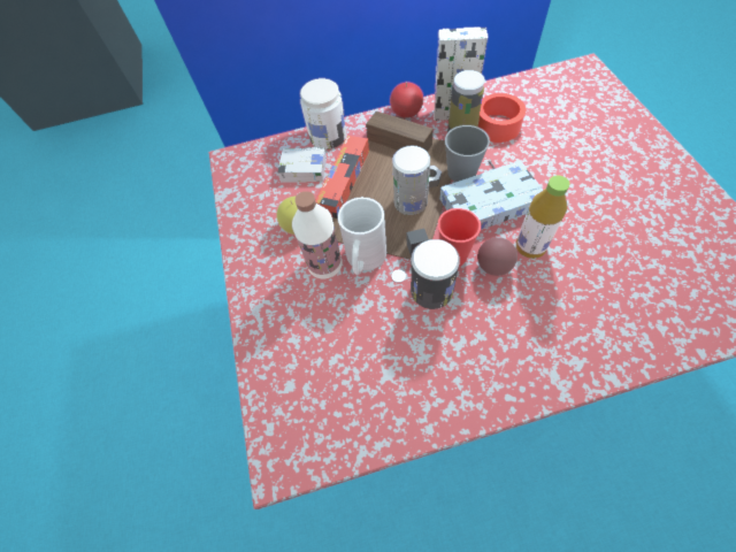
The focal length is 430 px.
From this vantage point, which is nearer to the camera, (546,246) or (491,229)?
(546,246)

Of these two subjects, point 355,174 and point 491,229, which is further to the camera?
point 355,174

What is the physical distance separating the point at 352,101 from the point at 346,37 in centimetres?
19.1

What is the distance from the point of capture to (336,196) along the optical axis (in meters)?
0.827

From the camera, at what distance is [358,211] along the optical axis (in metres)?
0.747

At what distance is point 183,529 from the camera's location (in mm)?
1194

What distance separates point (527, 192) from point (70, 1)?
78.53 inches

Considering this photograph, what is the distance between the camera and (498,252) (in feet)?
2.323

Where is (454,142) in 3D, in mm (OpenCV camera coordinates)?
(172, -266, 849)

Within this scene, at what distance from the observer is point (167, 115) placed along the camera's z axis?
2100mm

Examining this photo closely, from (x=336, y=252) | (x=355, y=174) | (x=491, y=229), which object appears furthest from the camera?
(x=355, y=174)

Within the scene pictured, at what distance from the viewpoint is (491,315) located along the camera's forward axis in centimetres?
72.2

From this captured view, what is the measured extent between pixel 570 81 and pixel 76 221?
74.44 inches

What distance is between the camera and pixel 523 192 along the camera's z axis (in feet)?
2.623

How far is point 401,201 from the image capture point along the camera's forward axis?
80.6cm

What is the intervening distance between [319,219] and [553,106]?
647 millimetres

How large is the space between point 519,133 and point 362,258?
1.549ft

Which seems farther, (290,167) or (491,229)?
(290,167)

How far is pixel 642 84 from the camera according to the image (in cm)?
194.9

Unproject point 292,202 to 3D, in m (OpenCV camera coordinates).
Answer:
(-0.139, -0.135, 0.792)

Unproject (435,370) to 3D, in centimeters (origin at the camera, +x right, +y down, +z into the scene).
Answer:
(10.7, 15.1, 68.2)

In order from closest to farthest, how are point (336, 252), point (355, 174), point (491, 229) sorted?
point (336, 252), point (491, 229), point (355, 174)

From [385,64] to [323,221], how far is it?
72.8 centimetres
